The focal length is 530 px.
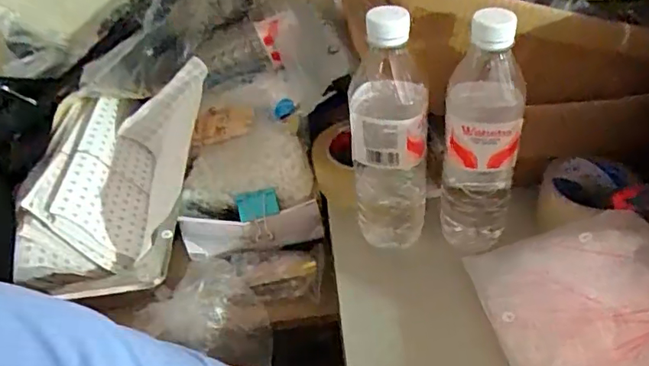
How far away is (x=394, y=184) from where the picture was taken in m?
0.471

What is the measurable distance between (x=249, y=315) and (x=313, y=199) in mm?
139

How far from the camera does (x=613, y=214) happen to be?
418 mm

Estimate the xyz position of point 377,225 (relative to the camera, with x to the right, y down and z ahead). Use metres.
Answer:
(0.052, 0.041, 0.509)

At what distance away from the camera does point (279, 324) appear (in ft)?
1.873

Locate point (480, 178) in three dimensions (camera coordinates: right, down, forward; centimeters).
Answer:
(13.6, -0.4, 44.9)

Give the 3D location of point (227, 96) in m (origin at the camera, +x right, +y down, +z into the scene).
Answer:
(-0.116, -0.106, 0.686)

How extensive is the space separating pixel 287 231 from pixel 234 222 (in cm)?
6.3

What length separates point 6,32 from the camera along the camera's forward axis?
2.409 feet

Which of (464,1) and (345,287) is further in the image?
(345,287)

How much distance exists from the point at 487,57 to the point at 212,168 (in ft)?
1.155

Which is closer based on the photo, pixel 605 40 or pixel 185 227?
pixel 605 40

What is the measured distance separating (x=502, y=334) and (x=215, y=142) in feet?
1.290

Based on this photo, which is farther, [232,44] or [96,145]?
[232,44]

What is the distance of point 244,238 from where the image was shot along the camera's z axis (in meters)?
0.601

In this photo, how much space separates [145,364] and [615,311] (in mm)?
336

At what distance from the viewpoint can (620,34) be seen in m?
0.441

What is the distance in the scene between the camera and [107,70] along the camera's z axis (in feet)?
2.125

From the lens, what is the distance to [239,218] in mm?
595

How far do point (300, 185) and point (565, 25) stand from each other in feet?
1.045

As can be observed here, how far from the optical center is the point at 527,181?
55.8cm

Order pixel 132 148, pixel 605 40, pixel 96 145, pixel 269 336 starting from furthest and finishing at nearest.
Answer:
1. pixel 132 148
2. pixel 96 145
3. pixel 269 336
4. pixel 605 40

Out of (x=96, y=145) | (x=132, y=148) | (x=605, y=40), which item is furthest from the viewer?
(x=132, y=148)
